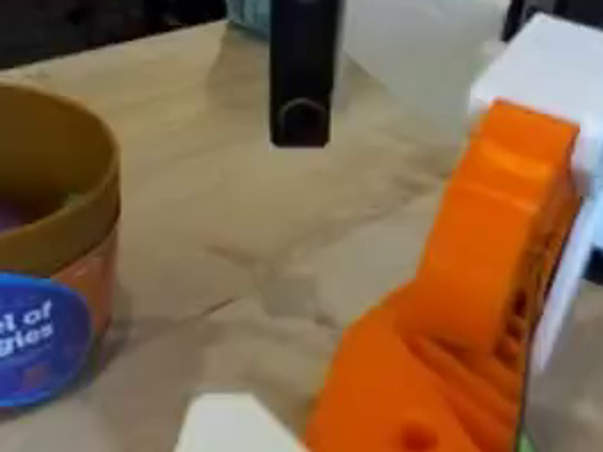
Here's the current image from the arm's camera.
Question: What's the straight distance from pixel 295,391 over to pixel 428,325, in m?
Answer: 0.261 m

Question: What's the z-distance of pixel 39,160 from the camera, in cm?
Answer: 38.6 cm

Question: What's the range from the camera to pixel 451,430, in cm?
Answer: 9.7 cm

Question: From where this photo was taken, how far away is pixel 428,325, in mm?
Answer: 119 mm

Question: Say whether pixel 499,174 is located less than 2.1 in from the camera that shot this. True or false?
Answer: false

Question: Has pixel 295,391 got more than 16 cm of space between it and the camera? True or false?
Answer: true

